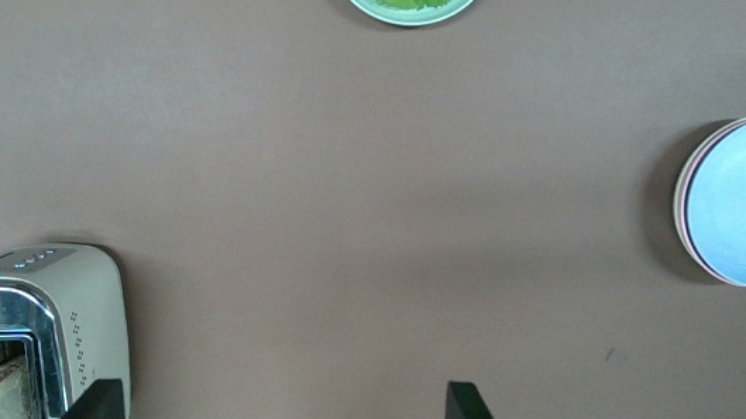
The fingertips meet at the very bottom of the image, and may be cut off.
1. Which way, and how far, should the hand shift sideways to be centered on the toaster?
Approximately 27.8 cm to the left.
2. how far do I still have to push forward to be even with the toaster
33.6 cm or so.
